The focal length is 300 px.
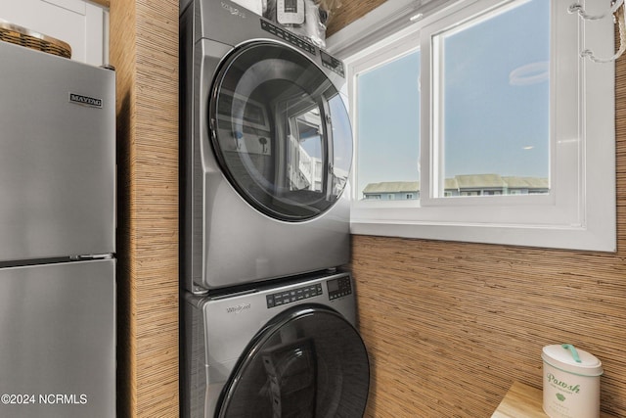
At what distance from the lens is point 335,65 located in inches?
51.4

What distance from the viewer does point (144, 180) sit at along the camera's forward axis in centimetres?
87

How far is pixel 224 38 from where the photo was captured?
91 cm

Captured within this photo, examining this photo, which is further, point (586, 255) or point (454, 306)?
point (454, 306)

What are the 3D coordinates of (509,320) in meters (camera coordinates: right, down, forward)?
(0.62, 0.35, 0.95)

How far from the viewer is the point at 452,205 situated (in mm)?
1188

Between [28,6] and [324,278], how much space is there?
1.75 m

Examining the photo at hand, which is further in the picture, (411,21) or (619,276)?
(411,21)

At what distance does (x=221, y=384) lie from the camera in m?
0.85

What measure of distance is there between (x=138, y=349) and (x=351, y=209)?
111cm

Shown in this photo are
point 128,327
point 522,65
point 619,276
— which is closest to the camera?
point 619,276

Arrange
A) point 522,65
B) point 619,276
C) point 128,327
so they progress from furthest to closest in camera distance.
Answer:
point 522,65 → point 128,327 → point 619,276

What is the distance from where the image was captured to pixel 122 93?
1.01 m

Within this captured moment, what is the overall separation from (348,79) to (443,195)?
0.85 metres

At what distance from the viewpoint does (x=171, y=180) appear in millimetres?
915

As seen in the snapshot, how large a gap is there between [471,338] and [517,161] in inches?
25.3

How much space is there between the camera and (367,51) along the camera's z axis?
4.97ft

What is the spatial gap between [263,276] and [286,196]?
0.92ft

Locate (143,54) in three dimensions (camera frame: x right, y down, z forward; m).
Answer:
(-0.49, -0.44, 0.87)

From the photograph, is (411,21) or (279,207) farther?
(411,21)

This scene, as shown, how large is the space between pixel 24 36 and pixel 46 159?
35 cm

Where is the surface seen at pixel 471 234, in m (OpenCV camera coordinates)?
(0.54, 0.09, 1.02)

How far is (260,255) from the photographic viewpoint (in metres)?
0.98
